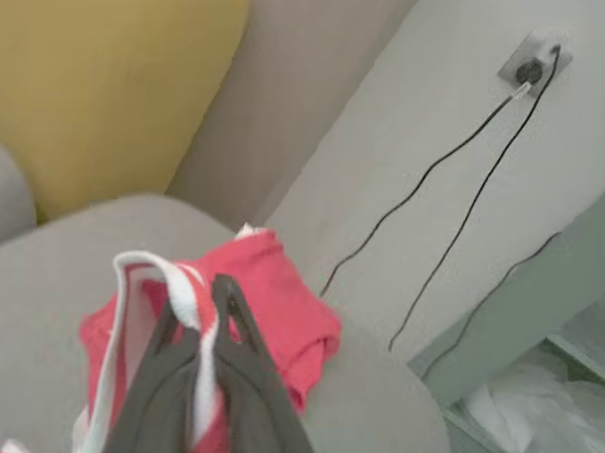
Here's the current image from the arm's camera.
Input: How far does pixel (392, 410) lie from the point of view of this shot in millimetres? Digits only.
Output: 482
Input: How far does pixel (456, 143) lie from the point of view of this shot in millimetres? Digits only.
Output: 899
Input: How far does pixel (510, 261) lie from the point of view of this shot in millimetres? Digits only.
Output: 975
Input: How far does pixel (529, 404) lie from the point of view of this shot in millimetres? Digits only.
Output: 1063
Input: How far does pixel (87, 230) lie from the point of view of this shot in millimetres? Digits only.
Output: 382
